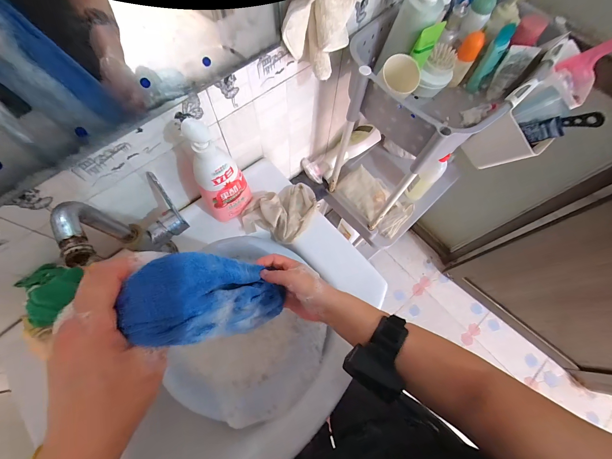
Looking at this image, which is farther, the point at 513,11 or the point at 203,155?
the point at 513,11

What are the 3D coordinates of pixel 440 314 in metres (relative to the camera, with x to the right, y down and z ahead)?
(0.648, 0.407, 1.272)

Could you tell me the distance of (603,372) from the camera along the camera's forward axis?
1.044m

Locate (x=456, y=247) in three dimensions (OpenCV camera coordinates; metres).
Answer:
(0.753, 0.090, 1.320)

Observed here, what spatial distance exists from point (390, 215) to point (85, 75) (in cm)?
75.1

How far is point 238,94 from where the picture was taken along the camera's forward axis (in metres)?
0.431

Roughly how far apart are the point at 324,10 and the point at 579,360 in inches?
62.38

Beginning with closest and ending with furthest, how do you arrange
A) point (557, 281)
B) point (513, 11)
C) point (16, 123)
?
point (16, 123) < point (513, 11) < point (557, 281)

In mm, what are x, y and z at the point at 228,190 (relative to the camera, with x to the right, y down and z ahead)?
(-132, -67, 447)

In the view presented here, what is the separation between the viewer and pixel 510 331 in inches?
49.07

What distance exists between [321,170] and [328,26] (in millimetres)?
407

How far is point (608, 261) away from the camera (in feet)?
2.277

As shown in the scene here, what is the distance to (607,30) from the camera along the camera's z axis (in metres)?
0.513

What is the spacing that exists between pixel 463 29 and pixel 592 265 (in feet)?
2.429

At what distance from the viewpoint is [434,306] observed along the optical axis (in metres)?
1.285

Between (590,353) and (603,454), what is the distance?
4.098 feet

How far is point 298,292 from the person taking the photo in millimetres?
370

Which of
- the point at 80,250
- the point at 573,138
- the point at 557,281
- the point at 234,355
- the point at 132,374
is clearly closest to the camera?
the point at 132,374

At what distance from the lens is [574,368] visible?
3.748ft

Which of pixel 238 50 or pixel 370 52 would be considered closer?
pixel 238 50

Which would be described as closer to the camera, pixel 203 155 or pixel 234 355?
pixel 203 155

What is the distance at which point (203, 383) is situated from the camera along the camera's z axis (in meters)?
0.447

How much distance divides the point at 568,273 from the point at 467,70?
2.459 ft
